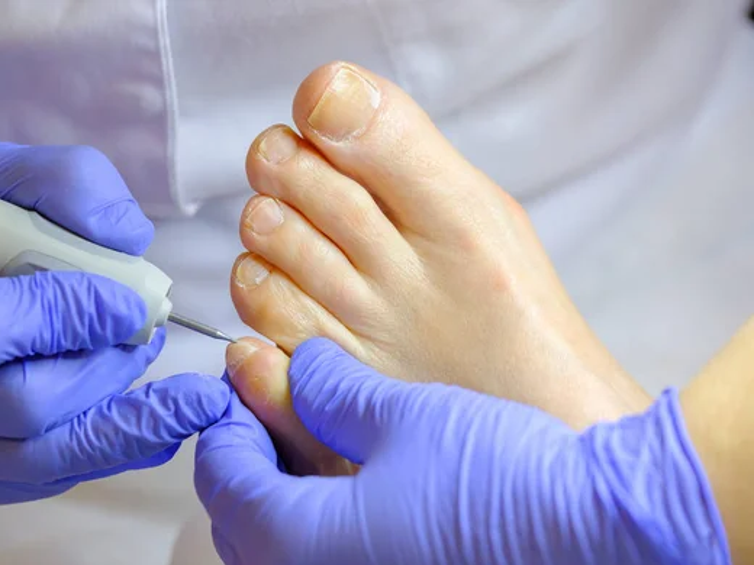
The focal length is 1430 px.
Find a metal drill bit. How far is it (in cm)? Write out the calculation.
Position in the image: (199, 328)
Edges: (168, 316), (237, 341)
Apparent size = sqrt((237 - 168)^2 + (341 - 316)^2) = 73 px
Real size: about 2.3 cm
Distance from the camera = focal length * real size / apparent size = 1430 * 2.3 / 73 = 45.1 cm
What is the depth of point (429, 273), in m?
0.51
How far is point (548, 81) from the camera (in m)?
0.56
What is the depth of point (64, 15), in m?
0.48
